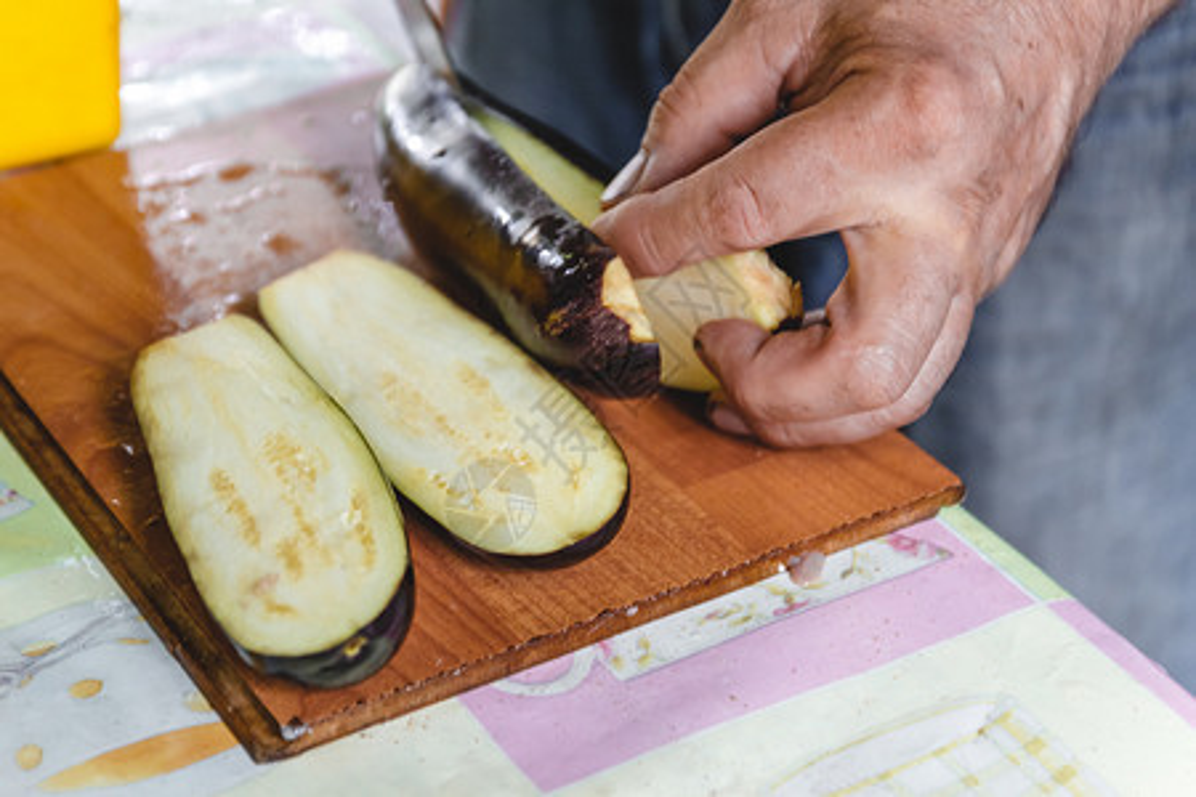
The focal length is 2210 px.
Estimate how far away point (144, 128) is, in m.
0.916
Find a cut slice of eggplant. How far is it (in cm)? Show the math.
Location: (275, 503)
Opposite edges: (184, 333), (365, 676)
Apparent size = √((365 - 184)² + (676 - 333)²) = 388 px
Actual size ≈ 12.0 cm
Depth = focal length × actual size / apparent size = 2210 × 12.0 / 388 = 68.4 cm
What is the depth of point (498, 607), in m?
0.689
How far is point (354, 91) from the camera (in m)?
0.958
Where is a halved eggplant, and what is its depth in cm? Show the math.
Location: (551, 245)
Opposite edges: (381, 123), (716, 383)
Apparent size = √((716 - 381)² + (383 - 123)²) = 424 px
Actual size ≈ 15.1 cm
Depth = focal length × actual size / apparent size = 2210 × 15.1 / 424 = 78.7 cm
